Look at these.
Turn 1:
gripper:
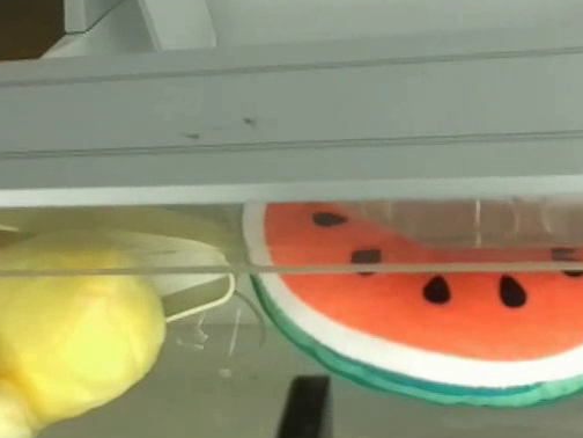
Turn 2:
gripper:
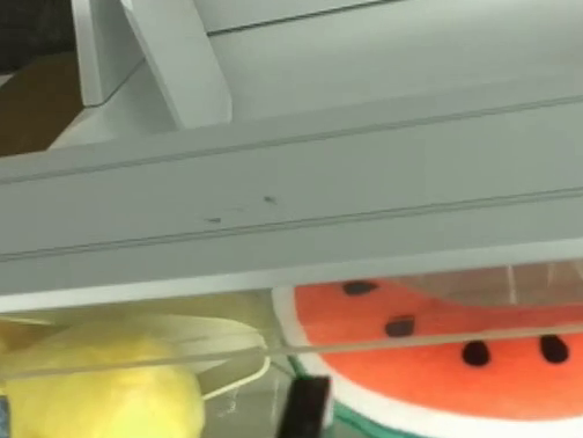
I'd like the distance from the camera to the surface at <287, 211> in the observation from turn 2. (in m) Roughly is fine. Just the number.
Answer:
0.23
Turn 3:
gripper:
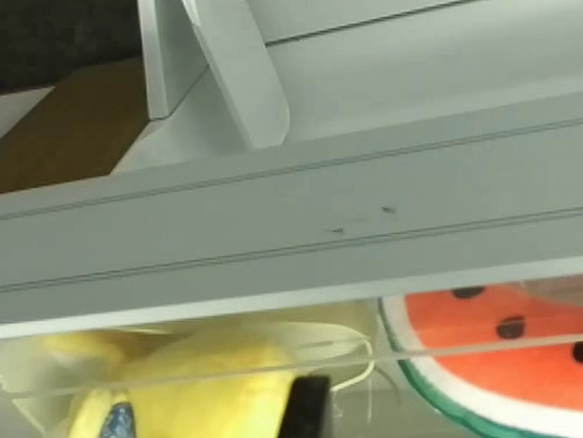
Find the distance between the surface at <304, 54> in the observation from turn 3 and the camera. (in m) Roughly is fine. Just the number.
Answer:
0.64
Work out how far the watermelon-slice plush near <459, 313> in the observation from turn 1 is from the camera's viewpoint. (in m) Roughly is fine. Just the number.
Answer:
0.24
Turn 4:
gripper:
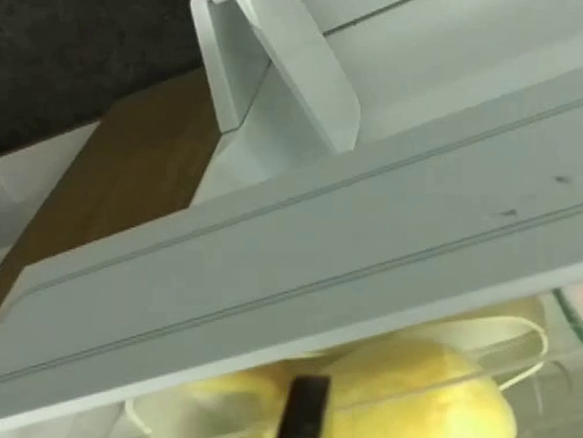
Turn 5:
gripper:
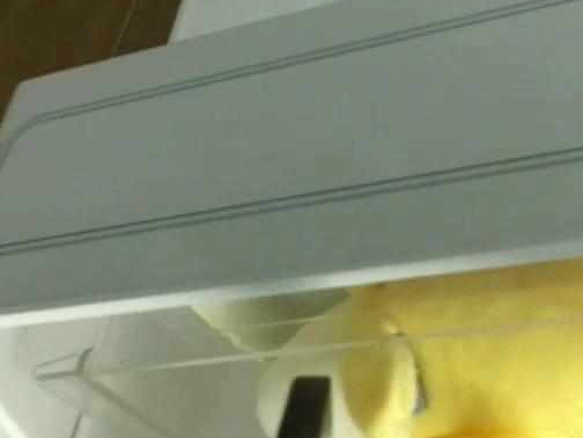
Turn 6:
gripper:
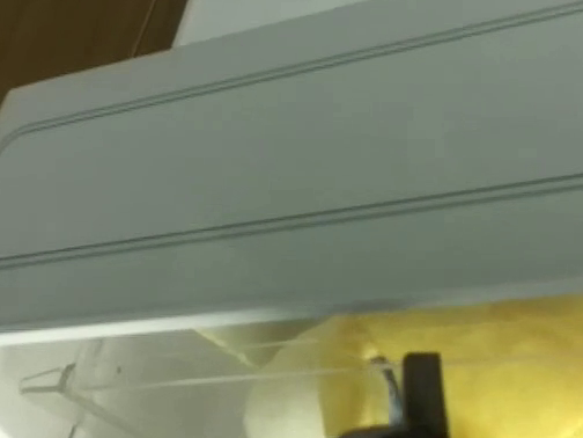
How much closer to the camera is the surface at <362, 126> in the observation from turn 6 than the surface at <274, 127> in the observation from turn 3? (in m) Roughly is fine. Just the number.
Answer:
0.44
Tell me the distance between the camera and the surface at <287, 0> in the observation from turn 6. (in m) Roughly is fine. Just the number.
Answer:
0.47
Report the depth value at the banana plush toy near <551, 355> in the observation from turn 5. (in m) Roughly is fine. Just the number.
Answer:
0.18
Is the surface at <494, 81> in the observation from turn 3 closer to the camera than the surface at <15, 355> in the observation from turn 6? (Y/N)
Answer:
N
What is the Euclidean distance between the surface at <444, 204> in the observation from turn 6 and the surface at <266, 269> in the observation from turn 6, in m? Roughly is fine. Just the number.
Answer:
0.04
